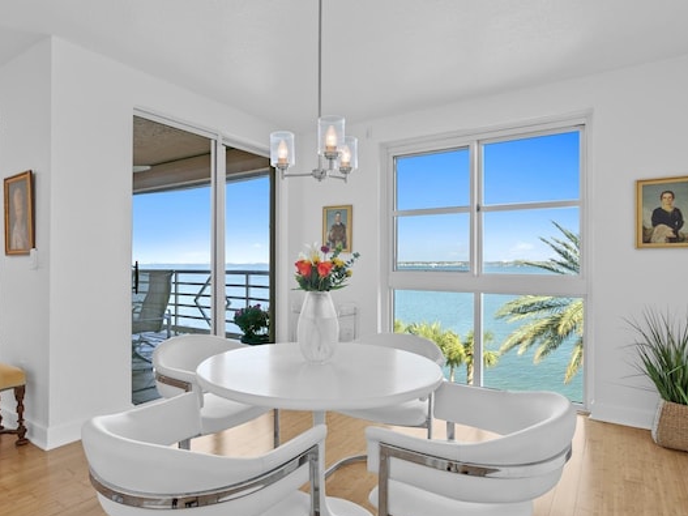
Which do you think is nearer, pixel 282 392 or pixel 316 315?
pixel 282 392

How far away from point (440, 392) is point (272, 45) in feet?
8.04

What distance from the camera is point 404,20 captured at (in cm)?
267

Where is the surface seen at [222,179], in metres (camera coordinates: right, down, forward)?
(-1.17, -0.75, 4.21)

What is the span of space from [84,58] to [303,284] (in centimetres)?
242

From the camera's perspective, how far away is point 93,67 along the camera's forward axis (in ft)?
10.1

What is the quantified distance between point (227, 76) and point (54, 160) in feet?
4.69

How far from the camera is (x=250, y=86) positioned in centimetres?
373

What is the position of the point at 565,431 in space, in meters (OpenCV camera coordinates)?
(0.65, 0.51, 1.32)

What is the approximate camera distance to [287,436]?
3070mm

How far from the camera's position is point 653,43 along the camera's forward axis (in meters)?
3.04

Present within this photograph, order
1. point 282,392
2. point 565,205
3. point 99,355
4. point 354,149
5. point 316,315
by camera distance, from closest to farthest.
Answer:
1. point 282,392
2. point 316,315
3. point 354,149
4. point 99,355
5. point 565,205

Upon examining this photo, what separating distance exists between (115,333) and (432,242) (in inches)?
116

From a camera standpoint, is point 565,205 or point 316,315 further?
point 565,205

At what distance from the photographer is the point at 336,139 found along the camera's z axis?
2.07m

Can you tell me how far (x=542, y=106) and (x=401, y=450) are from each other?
3.37m

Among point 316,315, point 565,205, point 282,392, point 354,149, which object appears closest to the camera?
point 282,392

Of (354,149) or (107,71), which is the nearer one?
(354,149)

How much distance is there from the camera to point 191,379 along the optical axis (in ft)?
7.05

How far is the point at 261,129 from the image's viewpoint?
4616mm

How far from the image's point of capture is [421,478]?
133 cm

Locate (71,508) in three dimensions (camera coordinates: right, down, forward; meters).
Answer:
(-1.34, 1.23, 2.13)

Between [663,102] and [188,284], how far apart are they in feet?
13.4
